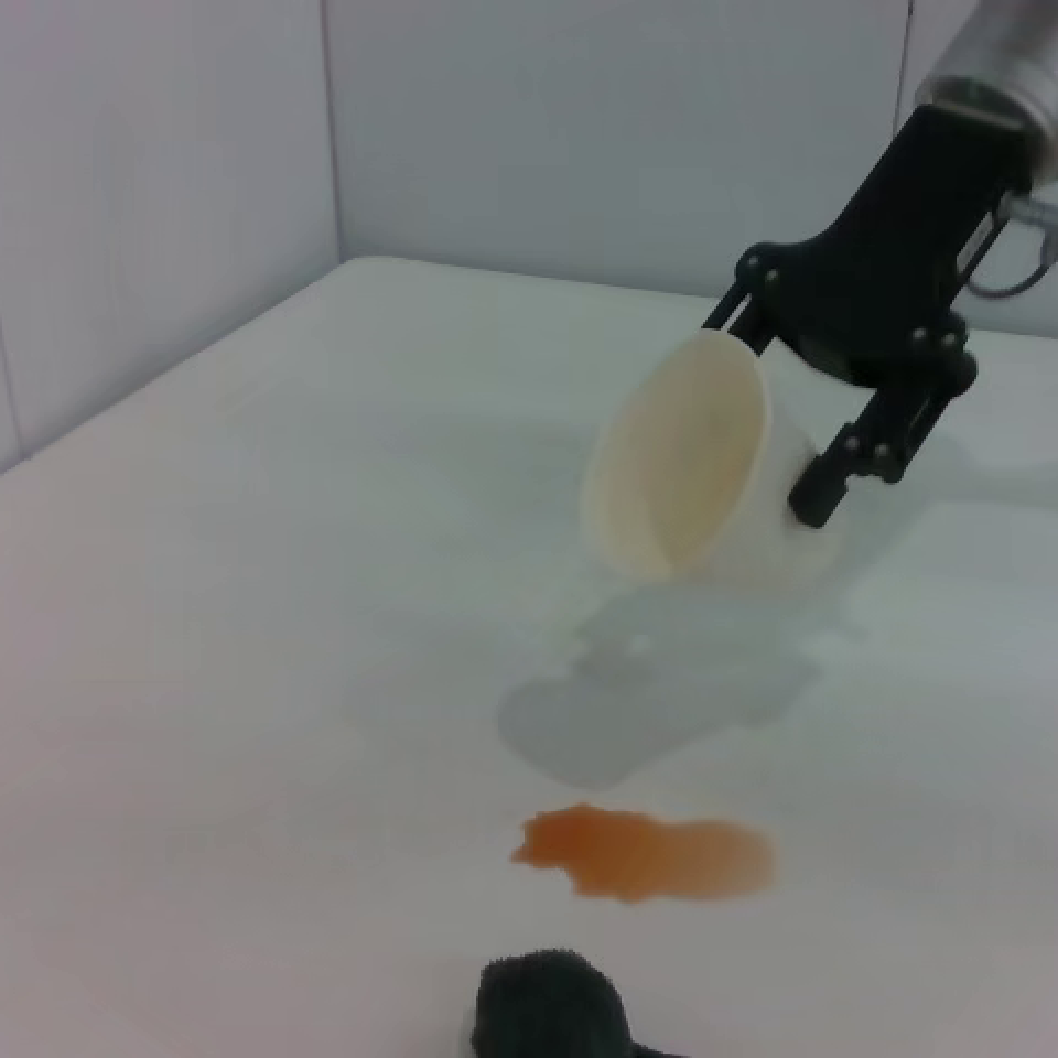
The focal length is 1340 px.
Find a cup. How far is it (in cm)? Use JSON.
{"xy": [699, 457], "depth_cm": 45.7}
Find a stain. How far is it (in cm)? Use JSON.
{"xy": [627, 858], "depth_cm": 42.5}
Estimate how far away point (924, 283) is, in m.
0.44
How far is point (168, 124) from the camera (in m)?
0.74
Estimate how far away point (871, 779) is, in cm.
47.1
